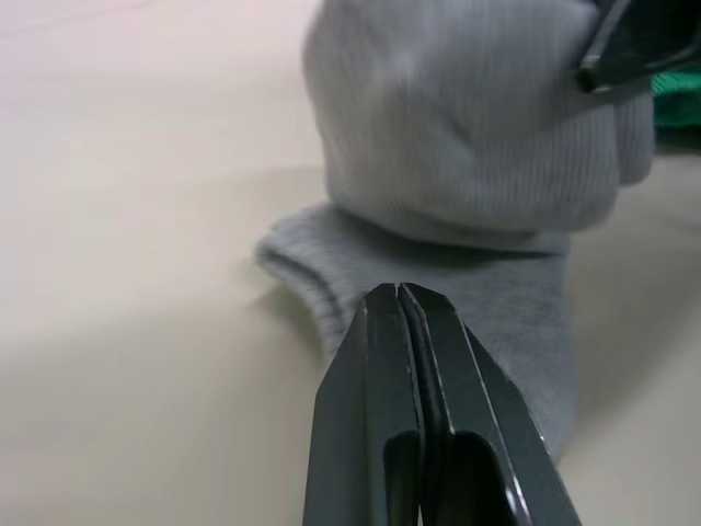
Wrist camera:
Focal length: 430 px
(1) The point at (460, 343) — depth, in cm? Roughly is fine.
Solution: 7 centimeters
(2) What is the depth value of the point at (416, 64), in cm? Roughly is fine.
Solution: 8 centimeters
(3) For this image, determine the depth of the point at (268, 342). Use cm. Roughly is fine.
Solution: 11 centimeters
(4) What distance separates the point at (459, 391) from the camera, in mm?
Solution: 62 millimeters
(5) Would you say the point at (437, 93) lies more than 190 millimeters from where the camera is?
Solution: no
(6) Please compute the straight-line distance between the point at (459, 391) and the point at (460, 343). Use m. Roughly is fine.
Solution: 0.01 meters
